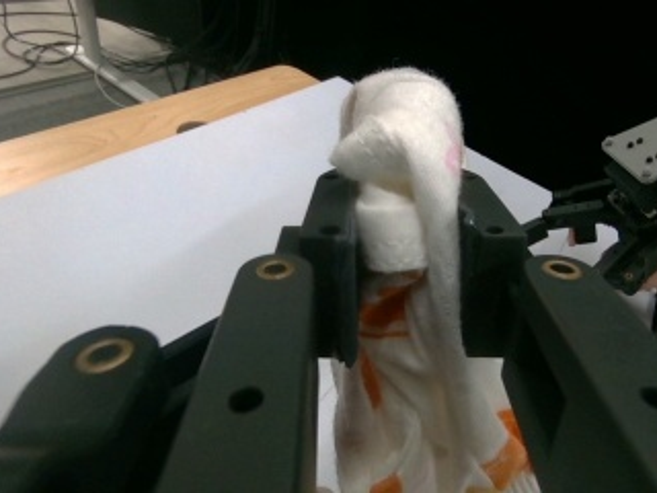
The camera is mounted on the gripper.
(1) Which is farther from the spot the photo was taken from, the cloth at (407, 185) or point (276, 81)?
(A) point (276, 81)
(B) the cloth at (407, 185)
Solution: (A) point (276, 81)
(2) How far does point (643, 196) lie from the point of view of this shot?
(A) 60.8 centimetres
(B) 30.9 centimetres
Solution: (B) 30.9 centimetres
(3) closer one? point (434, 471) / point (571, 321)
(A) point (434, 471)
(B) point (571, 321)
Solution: (B) point (571, 321)
